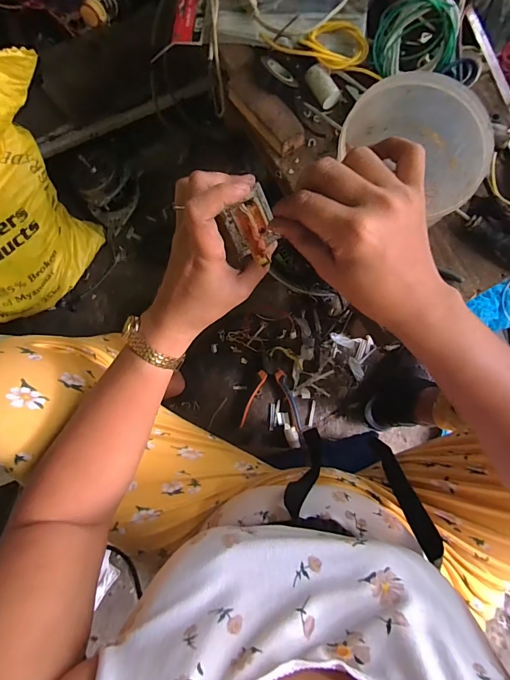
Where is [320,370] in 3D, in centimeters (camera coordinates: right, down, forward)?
(13.9, 5.9, 80.3)

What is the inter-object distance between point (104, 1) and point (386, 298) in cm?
73.5

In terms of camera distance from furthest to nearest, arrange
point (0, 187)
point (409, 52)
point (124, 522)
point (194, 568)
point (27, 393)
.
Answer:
point (0, 187), point (409, 52), point (124, 522), point (27, 393), point (194, 568)

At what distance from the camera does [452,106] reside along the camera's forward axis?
0.355 m

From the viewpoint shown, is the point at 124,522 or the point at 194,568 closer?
the point at 194,568

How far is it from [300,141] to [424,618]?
0.506m

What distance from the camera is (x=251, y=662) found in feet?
0.702

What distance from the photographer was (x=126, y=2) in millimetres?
620

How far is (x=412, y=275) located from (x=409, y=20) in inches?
16.92

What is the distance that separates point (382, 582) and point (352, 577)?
0.062ft

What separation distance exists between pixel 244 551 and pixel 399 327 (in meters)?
0.191

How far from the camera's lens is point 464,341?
261mm

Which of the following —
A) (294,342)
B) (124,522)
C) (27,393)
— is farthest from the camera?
(294,342)

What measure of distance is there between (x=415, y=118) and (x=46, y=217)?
2.052 feet

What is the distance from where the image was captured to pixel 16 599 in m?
0.251

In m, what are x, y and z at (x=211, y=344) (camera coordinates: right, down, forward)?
(-0.095, 0.006, 0.828)

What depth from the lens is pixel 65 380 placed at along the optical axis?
0.382 m

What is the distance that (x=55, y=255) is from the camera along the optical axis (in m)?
0.729

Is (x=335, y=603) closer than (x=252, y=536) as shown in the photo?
Yes

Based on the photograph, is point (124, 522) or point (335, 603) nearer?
point (335, 603)

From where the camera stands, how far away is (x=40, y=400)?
362mm

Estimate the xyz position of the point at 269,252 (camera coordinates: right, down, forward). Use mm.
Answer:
(12, -78, 320)

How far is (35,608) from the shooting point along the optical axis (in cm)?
24.9
